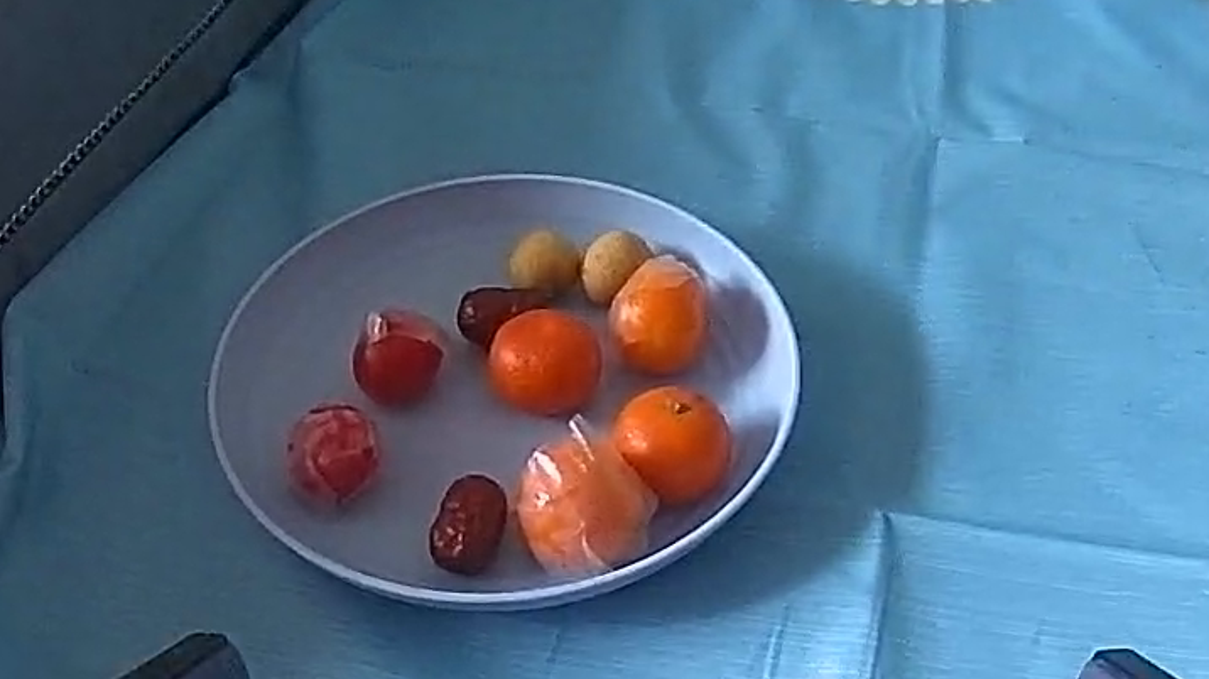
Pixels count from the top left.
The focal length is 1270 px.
**Judging by the image, how wide do you think the orange fruit at (x=671, y=433) is (cm)?**
Probably around 3.8 cm.

**How wide does the plate measure (cm)?**
Around 19.6 cm across.

**Checking: how far is the tan round fruit at (x=613, y=257) from the orange fruit at (x=671, y=433) (cm)?**
Close to 9.5 cm.

**Hey, which is nearer the camera, the small red fruit at (x=333, y=455) or the plate?**
Closer: the small red fruit

**Taking depth into account, what's the distance between the plate at (x=417, y=250) and the small red fruit at (x=333, y=455) (cm)?**
Somewhere around 11.2 cm.

